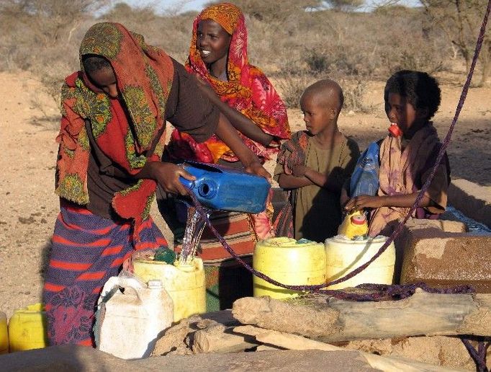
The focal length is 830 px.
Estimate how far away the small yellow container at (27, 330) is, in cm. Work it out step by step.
Edges: (28, 305), (28, 350)
True span ≈ 22.1 cm
Span in the image = 350 - 305 = 45 px
Depth = focal length · true span / span in the image = 830 · 22.1 / 45 = 407.6 cm
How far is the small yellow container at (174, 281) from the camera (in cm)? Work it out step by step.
Edges: (133, 274), (205, 274)
True span ≈ 30.1 cm
Span in the image = 205 - 133 = 72 px
Depth = focal length · true span / span in the image = 830 · 30.1 / 72 = 347.0 cm
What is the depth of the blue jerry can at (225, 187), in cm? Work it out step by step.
Edges: (179, 179), (267, 200)
True span ≈ 37.1 cm
Span in the image = √((267 - 179)² + (200 - 179)²) = 90 px
Depth = focal length · true span / span in the image = 830 · 37.1 / 90 = 342.1 cm
